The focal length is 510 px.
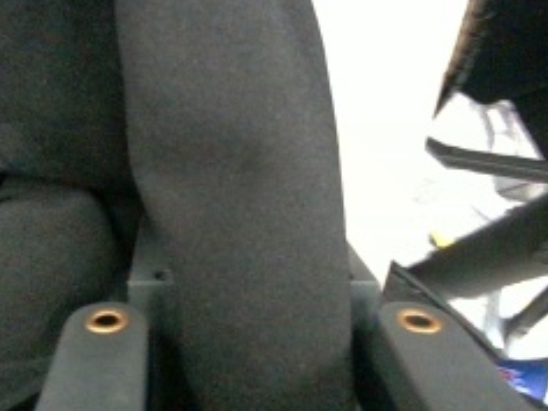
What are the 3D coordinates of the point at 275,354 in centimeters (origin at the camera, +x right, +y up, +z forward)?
(0.0, -2.1, 7.2)

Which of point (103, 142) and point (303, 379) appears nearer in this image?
point (303, 379)

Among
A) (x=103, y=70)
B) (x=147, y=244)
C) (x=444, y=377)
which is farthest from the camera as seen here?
(x=103, y=70)

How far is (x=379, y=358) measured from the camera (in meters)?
0.07

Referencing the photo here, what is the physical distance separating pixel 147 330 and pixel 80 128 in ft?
0.24

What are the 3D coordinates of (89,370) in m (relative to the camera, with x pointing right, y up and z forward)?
(-0.023, -0.021, 0.061)

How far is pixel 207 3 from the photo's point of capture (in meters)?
0.07

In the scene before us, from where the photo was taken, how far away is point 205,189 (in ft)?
0.24

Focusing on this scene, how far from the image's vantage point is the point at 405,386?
0.06 metres

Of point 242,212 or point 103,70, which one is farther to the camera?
point 103,70

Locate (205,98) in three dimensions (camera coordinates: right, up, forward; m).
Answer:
(-0.010, 0.015, 0.070)

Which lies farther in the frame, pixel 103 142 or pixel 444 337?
pixel 103 142

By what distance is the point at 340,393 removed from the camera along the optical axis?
7.4cm

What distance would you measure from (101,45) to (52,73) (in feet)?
0.05

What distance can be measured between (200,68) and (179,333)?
0.04 meters

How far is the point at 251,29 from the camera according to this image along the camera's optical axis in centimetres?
7.1

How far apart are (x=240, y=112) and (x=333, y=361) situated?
37 mm

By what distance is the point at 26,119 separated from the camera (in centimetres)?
12.0

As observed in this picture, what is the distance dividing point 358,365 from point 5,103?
0.328 ft

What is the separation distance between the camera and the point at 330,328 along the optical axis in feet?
0.24

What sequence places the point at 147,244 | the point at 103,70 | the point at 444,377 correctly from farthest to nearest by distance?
the point at 103,70 → the point at 147,244 → the point at 444,377

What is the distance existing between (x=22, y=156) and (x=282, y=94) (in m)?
0.09

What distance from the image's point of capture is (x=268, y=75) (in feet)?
0.23
